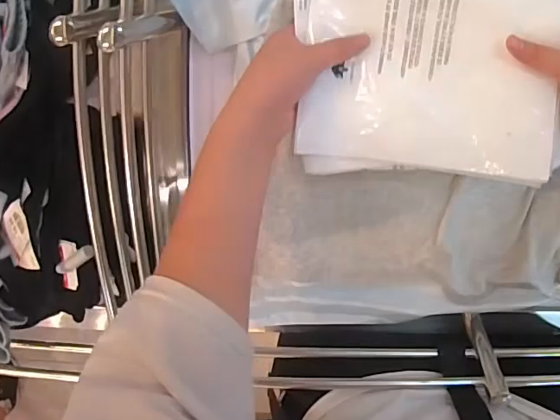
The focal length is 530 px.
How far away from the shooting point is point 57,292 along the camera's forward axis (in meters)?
0.540

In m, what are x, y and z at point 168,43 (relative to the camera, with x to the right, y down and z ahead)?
(-0.127, -0.174, 0.538)

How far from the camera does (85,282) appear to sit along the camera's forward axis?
1.789ft

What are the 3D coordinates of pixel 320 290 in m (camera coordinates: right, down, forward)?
(0.047, 0.095, 0.630)

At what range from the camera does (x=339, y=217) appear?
1.922 ft

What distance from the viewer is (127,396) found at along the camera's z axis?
12.98 inches

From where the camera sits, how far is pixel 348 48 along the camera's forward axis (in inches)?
17.60

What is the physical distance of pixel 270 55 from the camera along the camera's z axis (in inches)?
17.22

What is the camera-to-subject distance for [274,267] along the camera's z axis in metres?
0.609

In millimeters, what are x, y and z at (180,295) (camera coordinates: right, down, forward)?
(-70, 55, 357)

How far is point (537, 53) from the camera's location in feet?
1.295

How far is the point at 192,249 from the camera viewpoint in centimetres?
38.5
